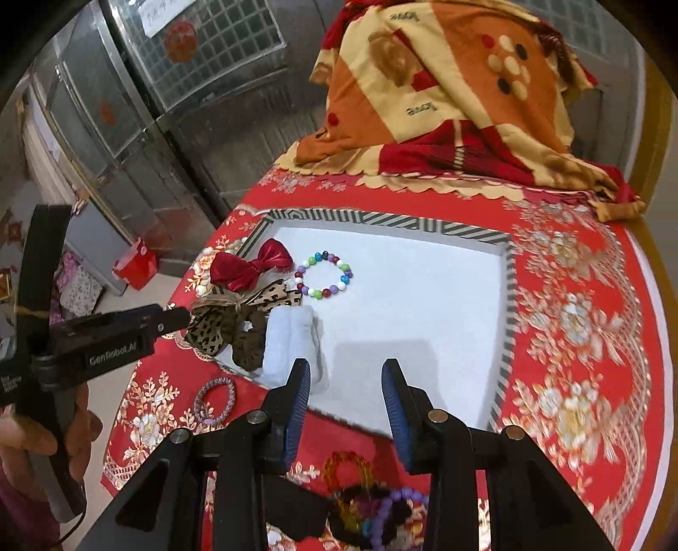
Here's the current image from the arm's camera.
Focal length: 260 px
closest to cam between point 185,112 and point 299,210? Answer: point 299,210
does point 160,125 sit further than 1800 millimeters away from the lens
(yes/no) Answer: No.
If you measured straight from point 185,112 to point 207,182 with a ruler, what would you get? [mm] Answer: 391
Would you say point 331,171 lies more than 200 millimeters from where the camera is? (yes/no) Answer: Yes.
